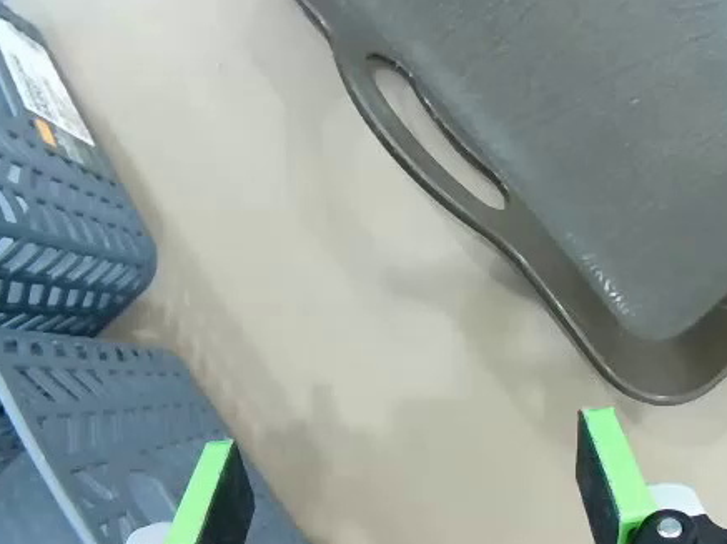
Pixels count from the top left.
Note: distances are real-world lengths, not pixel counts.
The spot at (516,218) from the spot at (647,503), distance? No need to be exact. approximately 6 in
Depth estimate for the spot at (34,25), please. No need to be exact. approximately 12 in
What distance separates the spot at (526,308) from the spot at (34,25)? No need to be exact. approximately 13 in
